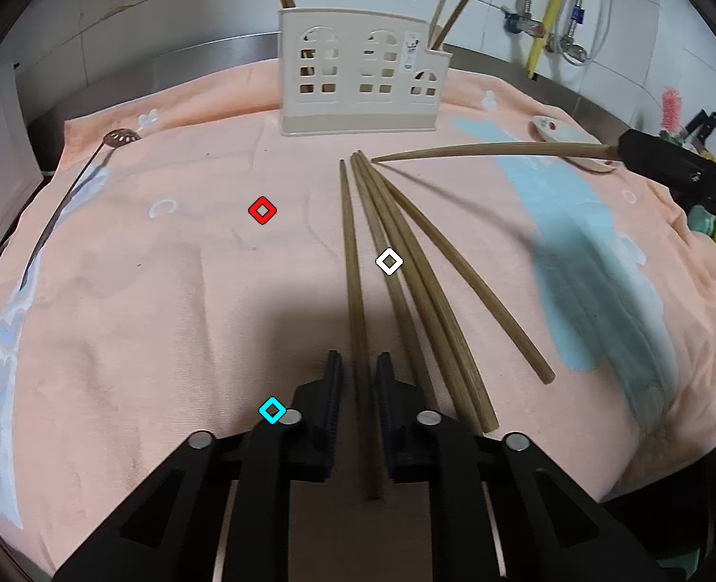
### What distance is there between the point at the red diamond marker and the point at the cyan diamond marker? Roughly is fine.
13 cm

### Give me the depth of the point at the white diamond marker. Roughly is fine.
17 cm

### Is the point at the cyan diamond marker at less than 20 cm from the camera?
Yep

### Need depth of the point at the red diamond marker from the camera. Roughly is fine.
19 cm

